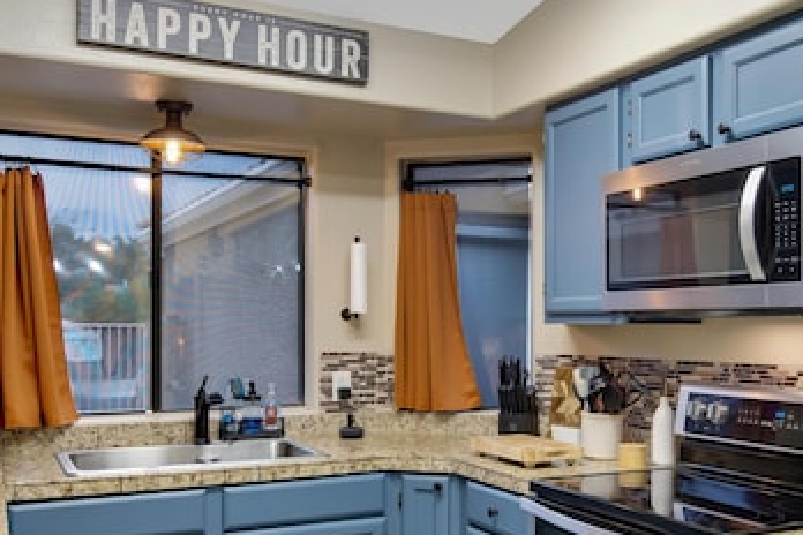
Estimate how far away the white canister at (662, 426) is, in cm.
275.4
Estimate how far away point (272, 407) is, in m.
3.371
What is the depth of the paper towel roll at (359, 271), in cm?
356.8
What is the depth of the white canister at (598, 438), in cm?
291.2
